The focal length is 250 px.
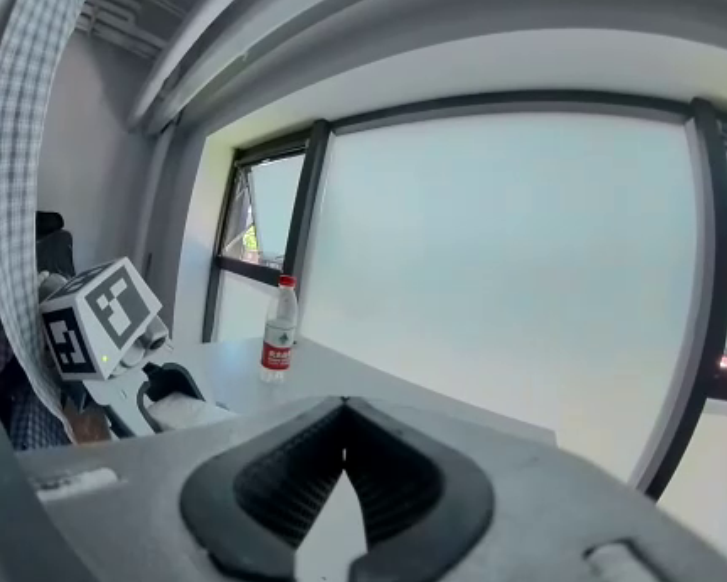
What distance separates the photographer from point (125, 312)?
161mm

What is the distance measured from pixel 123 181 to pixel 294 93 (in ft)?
6.723

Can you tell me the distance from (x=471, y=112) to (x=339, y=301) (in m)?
1.015

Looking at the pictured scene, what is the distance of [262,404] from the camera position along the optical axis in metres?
0.434

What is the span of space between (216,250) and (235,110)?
101.7 cm

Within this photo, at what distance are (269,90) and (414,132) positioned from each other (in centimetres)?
81.1

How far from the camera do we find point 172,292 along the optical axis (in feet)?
5.237

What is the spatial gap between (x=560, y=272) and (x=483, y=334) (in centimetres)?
33.9

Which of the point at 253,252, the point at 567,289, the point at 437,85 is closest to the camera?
the point at 567,289

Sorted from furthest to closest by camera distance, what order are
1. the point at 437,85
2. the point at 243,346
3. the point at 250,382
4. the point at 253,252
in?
the point at 253,252
the point at 437,85
the point at 243,346
the point at 250,382

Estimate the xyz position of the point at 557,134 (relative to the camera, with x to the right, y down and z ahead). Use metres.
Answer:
(0.720, -0.549, 0.706)

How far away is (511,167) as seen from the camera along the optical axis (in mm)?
807

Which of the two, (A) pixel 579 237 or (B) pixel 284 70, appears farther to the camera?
(B) pixel 284 70

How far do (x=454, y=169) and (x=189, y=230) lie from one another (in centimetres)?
173.6

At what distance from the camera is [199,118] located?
157.6 centimetres

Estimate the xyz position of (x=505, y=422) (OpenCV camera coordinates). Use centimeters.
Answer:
(31.3, 29.5, 50.5)

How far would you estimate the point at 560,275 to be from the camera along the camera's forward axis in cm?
73.6

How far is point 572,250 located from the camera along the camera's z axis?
713 millimetres

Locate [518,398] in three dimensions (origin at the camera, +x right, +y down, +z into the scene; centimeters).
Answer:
(54.2, 38.5, 80.2)

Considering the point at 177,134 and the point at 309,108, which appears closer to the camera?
the point at 309,108

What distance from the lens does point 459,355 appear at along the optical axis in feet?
3.014

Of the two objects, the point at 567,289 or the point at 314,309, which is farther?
the point at 314,309

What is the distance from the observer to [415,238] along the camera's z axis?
101.0 cm
